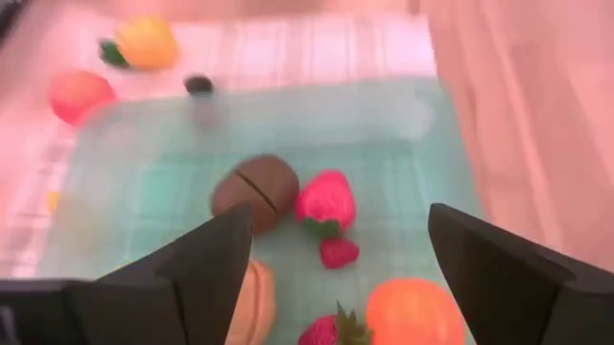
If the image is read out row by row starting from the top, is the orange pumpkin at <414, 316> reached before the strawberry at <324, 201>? no
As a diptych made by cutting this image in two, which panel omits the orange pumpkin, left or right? left
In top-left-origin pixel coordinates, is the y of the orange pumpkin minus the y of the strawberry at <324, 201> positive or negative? positive
